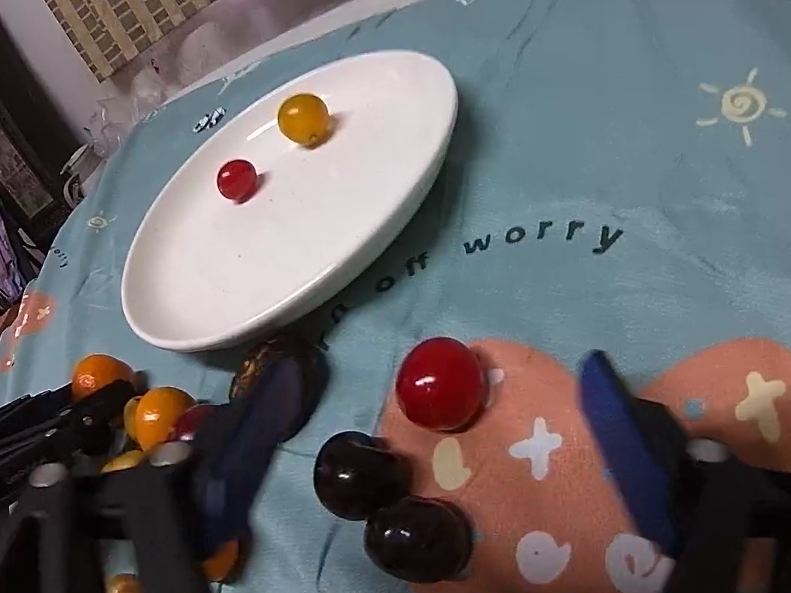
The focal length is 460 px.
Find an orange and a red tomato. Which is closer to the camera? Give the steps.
Orange: pixel (100, 374), depth ≈ 20.7 cm
Red tomato: pixel (440, 384), depth ≈ 14.3 cm
Comparison: 14.3 < 20.7
Answer: red tomato
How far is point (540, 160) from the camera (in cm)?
21.8
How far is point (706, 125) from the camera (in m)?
0.176
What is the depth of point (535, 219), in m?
0.196
